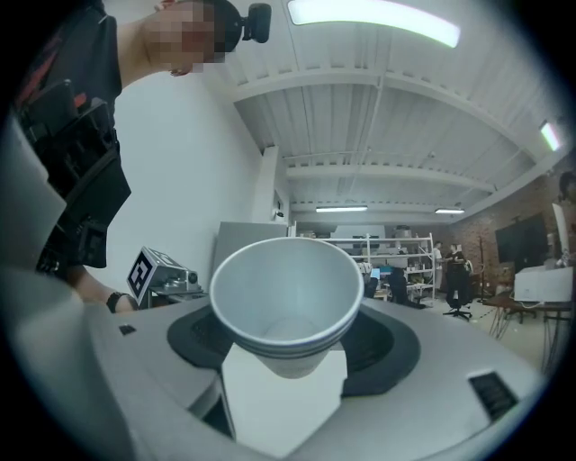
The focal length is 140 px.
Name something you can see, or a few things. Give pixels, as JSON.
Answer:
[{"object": "nested paper cups", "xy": [286, 296]}]

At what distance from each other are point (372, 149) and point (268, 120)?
1570mm

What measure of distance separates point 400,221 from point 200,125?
4.804 metres

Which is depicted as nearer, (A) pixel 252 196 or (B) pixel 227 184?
(B) pixel 227 184

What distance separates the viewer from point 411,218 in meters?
3.254

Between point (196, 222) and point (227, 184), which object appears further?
point (227, 184)

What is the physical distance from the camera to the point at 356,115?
4.144 ft

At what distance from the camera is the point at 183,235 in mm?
735

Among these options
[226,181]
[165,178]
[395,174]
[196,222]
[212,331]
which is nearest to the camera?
[212,331]

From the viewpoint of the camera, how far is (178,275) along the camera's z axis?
175mm

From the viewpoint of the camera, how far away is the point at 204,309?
0.061 m

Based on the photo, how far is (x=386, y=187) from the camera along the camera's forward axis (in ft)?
8.586

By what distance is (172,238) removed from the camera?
66.0cm

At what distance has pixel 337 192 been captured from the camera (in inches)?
121.04

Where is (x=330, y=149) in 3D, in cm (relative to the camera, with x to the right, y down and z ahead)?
(65.8, -120.2, 186.5)

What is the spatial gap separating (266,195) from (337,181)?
1.751 metres

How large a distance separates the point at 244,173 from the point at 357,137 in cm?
160.8

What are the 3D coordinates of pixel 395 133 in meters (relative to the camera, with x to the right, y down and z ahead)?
(1.481, -1.288, 1.349)
